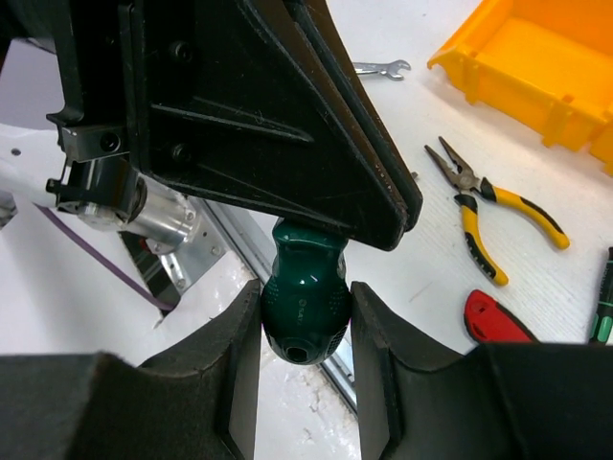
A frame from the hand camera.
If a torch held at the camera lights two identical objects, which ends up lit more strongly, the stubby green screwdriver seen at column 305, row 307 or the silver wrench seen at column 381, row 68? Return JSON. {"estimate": "the stubby green screwdriver"}
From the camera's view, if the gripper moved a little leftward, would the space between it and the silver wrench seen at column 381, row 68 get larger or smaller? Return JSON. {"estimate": "larger"}
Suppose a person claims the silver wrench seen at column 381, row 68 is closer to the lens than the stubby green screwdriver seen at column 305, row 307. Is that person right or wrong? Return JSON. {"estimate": "wrong"}
